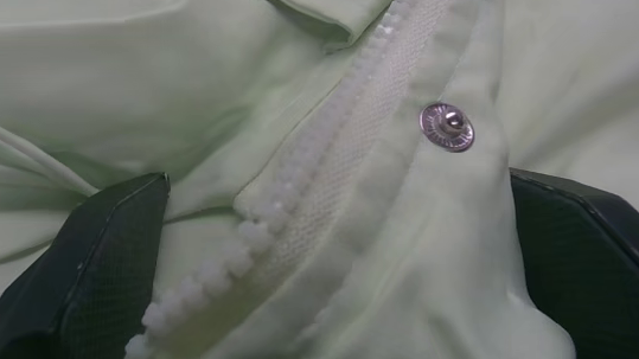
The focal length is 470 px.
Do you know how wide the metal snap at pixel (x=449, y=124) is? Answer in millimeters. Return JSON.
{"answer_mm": 11}

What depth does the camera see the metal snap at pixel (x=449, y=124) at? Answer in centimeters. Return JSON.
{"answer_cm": 8}

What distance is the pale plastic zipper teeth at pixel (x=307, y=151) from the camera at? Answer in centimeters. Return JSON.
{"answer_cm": 8}

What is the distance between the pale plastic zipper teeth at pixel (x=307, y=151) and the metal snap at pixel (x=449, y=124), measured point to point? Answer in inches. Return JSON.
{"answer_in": 1}

